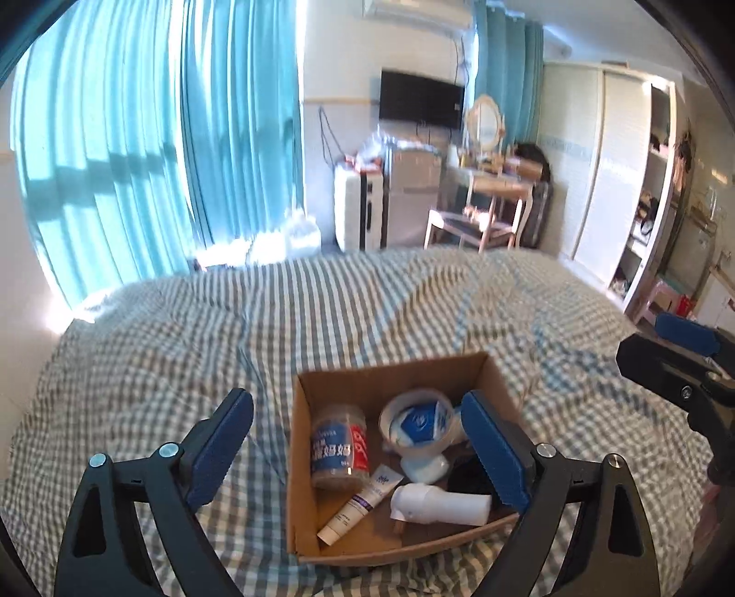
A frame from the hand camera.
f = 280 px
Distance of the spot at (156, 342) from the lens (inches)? 14.8
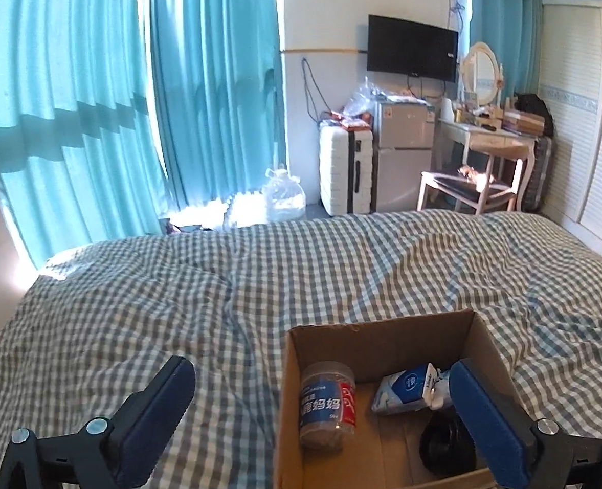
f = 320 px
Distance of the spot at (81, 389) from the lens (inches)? 12.0
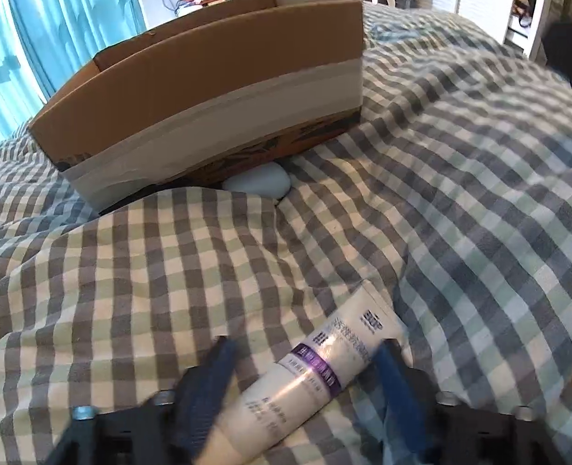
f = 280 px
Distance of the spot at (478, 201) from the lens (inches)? 4.7
